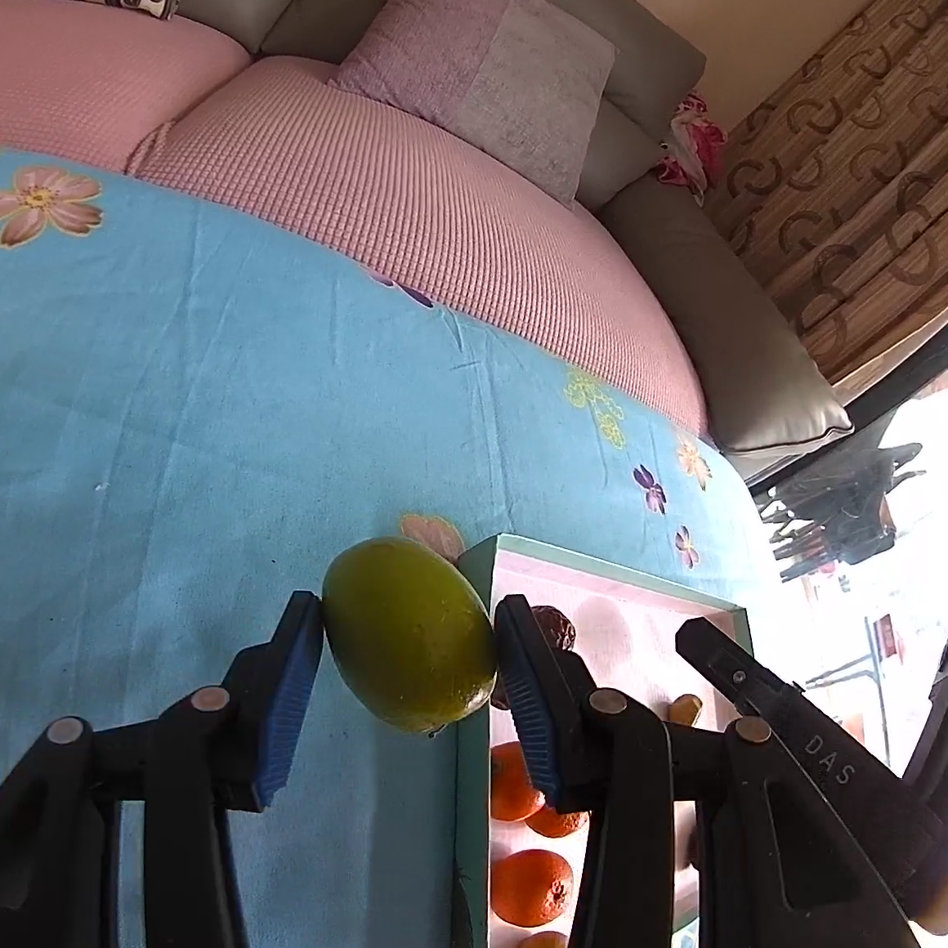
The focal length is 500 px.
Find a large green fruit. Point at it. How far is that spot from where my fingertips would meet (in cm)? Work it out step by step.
Where the fingertips would meet: at (402, 604), depth: about 13.1 cm
Large green fruit: at (409, 632), depth: about 10.7 cm
Forward = object depth - fingertip depth = 10.7 - 13.1 = -2.4 cm
Right of the fingertips: about 0.2 cm
Down from the fingertips: about 0.1 cm
Distance = sqrt(forward^2 + right^2 + down^2) = sqrt((-2.4)^2 + 0.2^2 + 0.1^2) = 2.4 cm
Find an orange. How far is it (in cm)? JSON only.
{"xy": [532, 883], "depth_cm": 15.1}
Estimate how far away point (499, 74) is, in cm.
52.8
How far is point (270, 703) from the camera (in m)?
0.080
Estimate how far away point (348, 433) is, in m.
0.254
